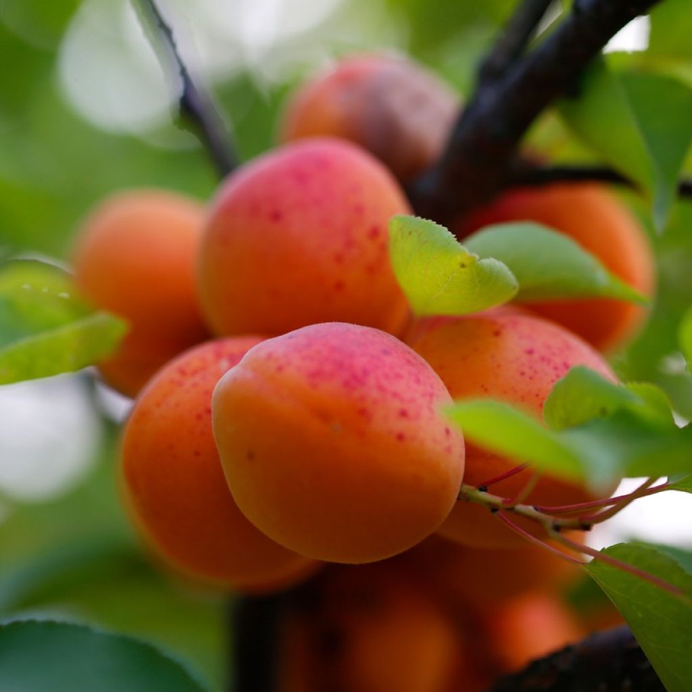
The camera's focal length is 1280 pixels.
Estimate depth: the apricot @ (337,442). [millimetres] Leave out the unit.
226
How far is the red stem @ (597,501) to the apricot @ (337,442)? [millimetres] Leave out the unit.
52
I'd like the distance from the camera to the red stem @ (597,501). [millimetres] Leave out the unit.
239
How far away does the green leaf @ (548,263) sit from the point where this was shot? [millimetres] Leave out the unit.
273
Distance of the red blushed apricot @ (196,480) from the lens? [millimetres] Leave out the unit.
254
Tell me which of the spot at pixel (372,253) and the spot at pixel (231,440) sits nearer to the lens.
spot at pixel (231,440)
The spot at pixel (379,514) — depth? [millimetres] Leave out the unit.
228
Give me the direct distance from the red blushed apricot @ (196,480) to the green leaf @ (548,263). [millimetres] Leave out the unit.
88
